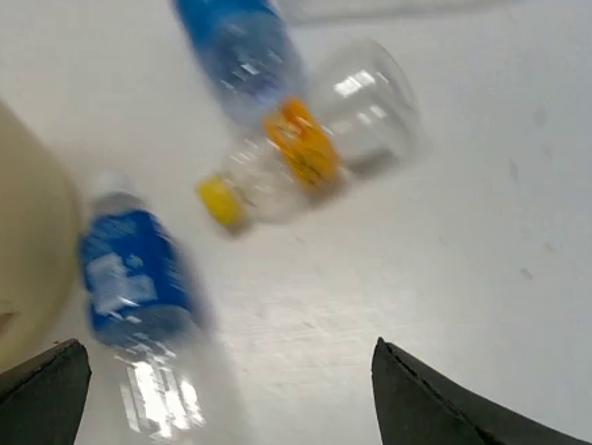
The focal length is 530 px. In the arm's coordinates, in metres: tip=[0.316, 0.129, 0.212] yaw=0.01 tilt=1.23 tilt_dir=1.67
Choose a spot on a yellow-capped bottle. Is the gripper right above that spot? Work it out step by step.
Yellow-capped bottle: at (292, 153)
Spot straight below the gripper: (315, 421)
Error right in the picture ≈ 0.000 m
Error up in the picture ≈ 0.151 m
Picture right, in the arm's axes = (cos(yaw), sin(yaw)) = (cos(0.01), sin(0.01)) = (1.000, 0.010)
Picture up, in the arm's axes = (-sin(yaw), cos(yaw)) = (-0.010, 1.000)
Move = error right × picture right + error up × picture up = 0.000 × (1.000, 0.010) + 0.151 × (-0.010, 1.000) = (-0.002, 0.151) m
Goal = tip + move = (0.316, 0.129) + (-0.002, 0.151) = (0.314, 0.280) m
Distance to move = √((-0.002)² + 0.151²) = 0.151 m
Lined up (within 0.02 m)? 0.151 ≥ 0.02, so no
